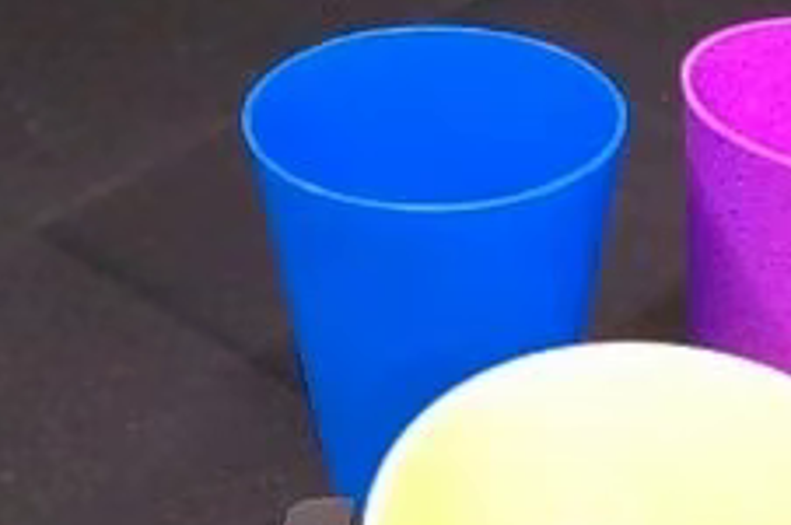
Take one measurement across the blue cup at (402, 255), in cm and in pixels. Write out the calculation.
True size ≈ 5.6 cm
Edge pixels: (282, 284), (612, 205)
Size in the image = √((612 - 282)² + (284 - 205)²) = 339 px
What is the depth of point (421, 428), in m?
0.170
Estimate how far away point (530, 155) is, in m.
0.261
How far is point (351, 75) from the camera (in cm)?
25.2
